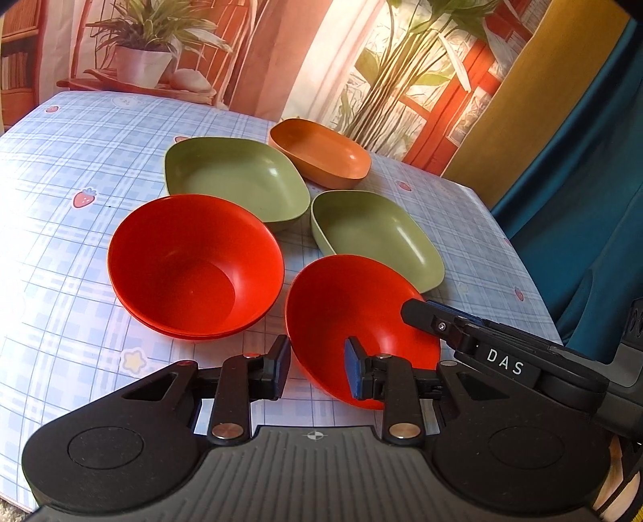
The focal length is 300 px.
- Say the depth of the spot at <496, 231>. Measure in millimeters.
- 546 millimeters or so.
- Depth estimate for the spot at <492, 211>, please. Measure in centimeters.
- Close to 75.2 centimeters.
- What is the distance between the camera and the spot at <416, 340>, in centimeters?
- Looks like 20.6 centimeters.
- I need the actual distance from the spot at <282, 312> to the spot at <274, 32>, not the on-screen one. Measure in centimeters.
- My estimate is 50.8 centimeters.
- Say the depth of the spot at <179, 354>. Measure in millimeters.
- Roughly 187 millimeters from the viewpoint.
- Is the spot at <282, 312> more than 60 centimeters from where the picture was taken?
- no
